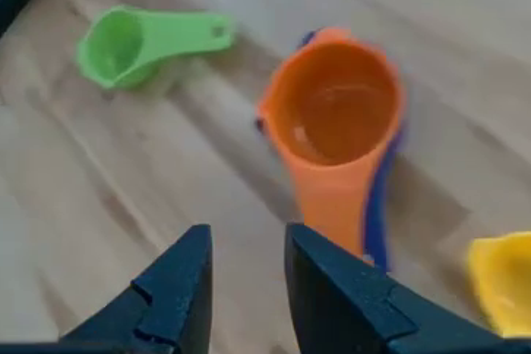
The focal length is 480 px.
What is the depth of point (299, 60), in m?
0.292
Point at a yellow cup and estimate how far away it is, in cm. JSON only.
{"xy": [530, 281], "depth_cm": 25.5}
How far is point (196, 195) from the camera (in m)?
0.370
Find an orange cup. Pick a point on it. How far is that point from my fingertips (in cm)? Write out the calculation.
Where the fingertips would meet: at (254, 242), depth ≈ 10.9 cm
Orange cup: at (331, 117), depth ≈ 32.3 cm
Forward = object depth - fingertip depth = 32.3 - 10.9 = 21.4 cm
Right of the fingertips ≈ 7.3 cm
Down from the fingertips ≈ -4.8 cm
Distance = sqrt(forward^2 + right^2 + down^2) = sqrt(21.4^2 + 7.3^2 + (-4.8)^2) = 23.1 cm
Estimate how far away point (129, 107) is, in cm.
42.0
